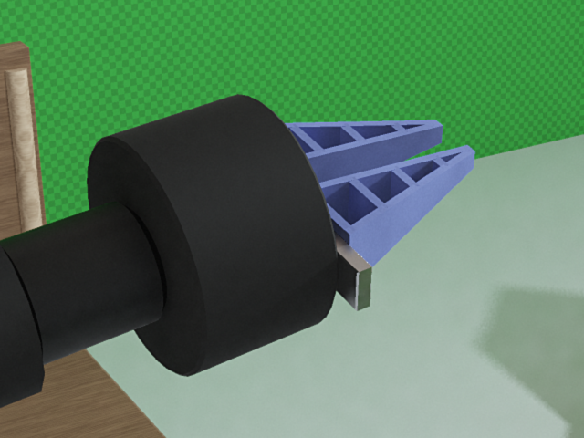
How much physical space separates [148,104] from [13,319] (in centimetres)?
292.9

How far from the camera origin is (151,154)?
18.28 inches

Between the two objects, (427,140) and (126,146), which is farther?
(427,140)

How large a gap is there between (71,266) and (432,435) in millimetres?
2194

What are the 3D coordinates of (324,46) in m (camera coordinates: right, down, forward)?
(0.076, -0.408, 3.518)

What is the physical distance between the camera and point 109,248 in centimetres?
46.5

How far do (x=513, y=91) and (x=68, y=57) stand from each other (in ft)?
4.005

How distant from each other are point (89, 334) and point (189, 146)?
67mm

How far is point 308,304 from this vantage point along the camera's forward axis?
1.583 ft

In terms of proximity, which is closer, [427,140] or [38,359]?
[38,359]

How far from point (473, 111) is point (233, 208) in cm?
338.1

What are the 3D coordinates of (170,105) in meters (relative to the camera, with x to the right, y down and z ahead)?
(-0.276, -0.257, 3.373)

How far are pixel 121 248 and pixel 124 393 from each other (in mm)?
1391

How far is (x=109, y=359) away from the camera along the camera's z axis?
2894 millimetres

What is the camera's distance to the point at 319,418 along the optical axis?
8.743 feet

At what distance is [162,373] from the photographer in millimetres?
2834

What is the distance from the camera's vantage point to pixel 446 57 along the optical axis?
3700 mm

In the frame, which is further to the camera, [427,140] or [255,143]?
[427,140]

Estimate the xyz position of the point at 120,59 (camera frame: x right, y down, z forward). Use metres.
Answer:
(-0.376, -0.350, 3.277)

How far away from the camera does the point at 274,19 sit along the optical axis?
134.99 inches

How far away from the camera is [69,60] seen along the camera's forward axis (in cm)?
322.0
